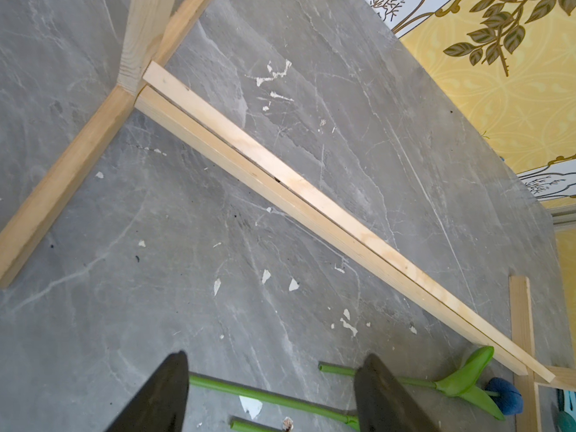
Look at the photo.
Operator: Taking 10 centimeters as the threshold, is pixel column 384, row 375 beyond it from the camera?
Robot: No
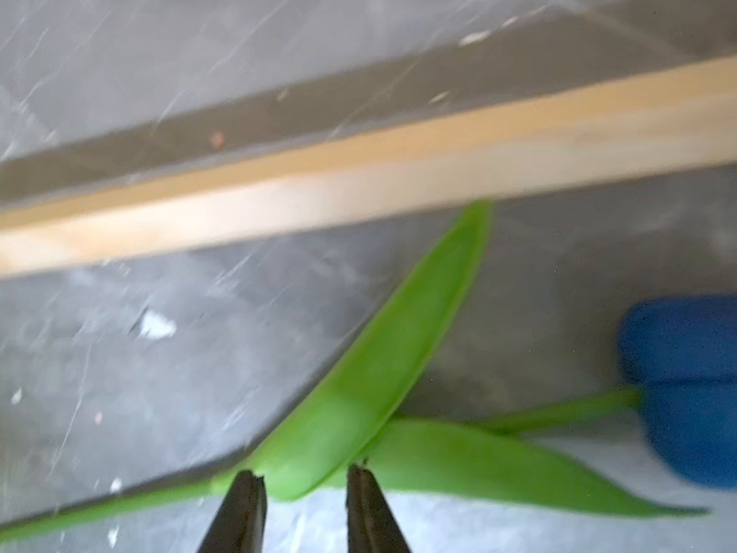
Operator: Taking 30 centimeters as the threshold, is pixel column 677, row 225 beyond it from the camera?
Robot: No
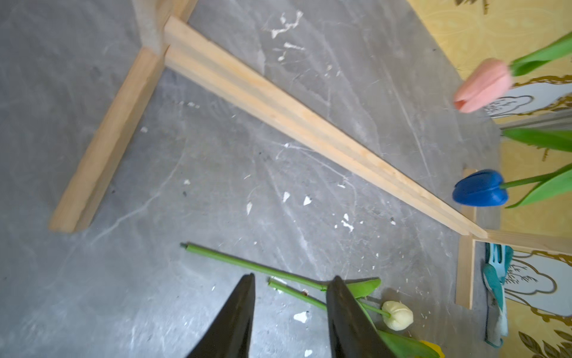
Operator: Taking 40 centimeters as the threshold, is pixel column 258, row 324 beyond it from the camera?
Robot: No
